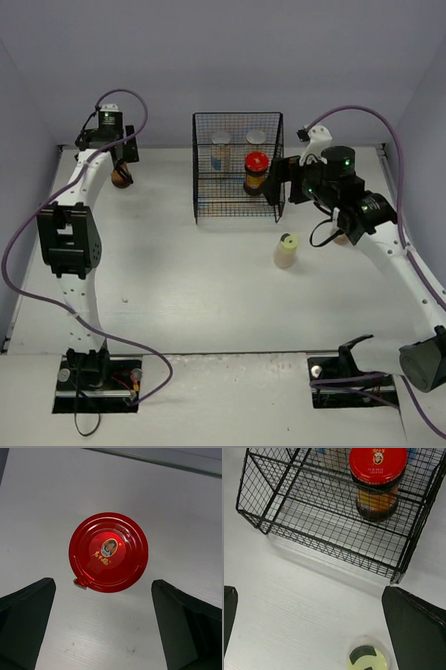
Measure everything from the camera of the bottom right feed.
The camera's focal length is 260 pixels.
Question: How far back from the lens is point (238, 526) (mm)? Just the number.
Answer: 493

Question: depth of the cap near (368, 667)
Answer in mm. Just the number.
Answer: 301

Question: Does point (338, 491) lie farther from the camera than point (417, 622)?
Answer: yep

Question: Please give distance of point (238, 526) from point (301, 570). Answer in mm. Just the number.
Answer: 162

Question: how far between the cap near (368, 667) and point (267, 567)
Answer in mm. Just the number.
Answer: 253

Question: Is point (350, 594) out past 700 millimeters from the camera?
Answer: nope

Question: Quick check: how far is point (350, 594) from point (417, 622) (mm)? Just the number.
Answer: 329

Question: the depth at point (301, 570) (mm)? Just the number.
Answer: 454

